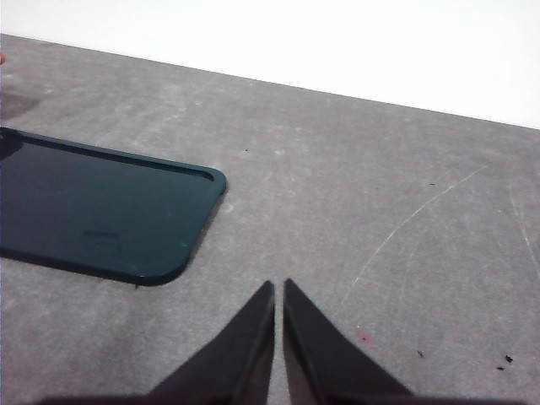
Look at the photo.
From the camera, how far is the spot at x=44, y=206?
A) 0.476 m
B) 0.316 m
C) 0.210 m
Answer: B
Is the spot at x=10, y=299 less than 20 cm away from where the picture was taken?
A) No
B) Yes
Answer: A
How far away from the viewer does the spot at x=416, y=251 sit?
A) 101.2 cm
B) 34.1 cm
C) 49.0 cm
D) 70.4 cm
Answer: B
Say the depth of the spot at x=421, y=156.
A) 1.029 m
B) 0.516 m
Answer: B
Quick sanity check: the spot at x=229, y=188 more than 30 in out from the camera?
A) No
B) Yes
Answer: A
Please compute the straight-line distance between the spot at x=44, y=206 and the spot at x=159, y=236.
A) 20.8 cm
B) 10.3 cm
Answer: B
